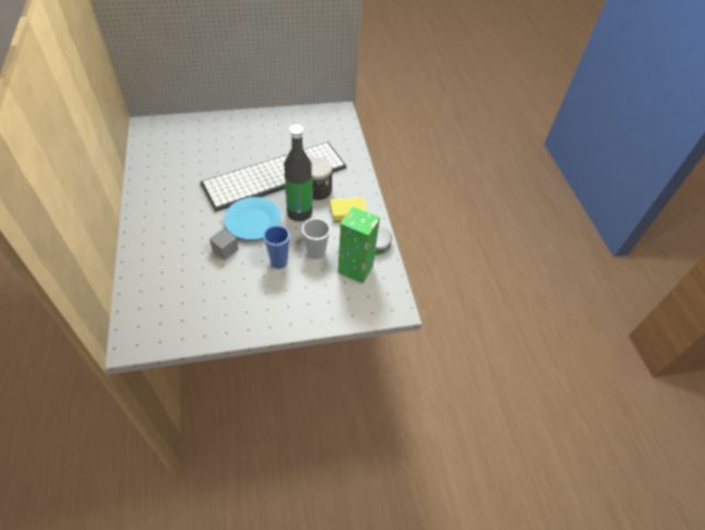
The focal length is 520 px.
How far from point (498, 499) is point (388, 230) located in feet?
3.614

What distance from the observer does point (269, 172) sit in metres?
1.605

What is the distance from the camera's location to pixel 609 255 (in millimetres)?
2595

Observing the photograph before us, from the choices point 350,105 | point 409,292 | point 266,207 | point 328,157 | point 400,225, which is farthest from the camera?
point 400,225

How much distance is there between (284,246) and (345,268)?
170 millimetres

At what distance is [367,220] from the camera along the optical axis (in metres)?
1.257

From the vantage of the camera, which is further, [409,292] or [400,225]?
[400,225]

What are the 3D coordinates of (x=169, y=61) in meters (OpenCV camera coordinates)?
(-0.569, -0.633, 1.626)

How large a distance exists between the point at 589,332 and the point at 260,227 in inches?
63.14

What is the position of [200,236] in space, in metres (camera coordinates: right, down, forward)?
(-0.424, -0.080, 1.459)

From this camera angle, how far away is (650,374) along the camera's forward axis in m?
2.204

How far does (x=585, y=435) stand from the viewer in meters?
2.028

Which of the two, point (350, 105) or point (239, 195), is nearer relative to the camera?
point (239, 195)

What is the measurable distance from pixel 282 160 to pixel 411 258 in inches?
41.39

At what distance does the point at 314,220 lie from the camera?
139.3cm

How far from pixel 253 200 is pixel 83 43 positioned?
58.2 centimetres

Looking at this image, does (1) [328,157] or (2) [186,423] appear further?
(2) [186,423]

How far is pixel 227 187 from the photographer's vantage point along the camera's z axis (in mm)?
1556

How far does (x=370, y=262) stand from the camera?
1.373 metres

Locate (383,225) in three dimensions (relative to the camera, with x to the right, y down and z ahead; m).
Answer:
(0.091, -0.116, 1.521)

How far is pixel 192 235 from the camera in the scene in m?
1.460

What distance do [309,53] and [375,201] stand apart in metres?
0.549

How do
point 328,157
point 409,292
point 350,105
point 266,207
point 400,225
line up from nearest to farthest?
1. point 409,292
2. point 266,207
3. point 328,157
4. point 350,105
5. point 400,225
